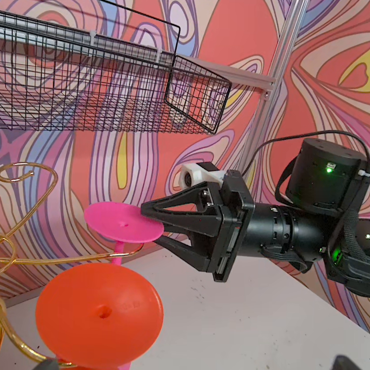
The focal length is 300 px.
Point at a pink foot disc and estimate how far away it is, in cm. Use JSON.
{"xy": [123, 228], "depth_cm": 27.5}
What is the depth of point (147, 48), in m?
0.53
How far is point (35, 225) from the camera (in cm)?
57.8
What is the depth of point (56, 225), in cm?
61.3
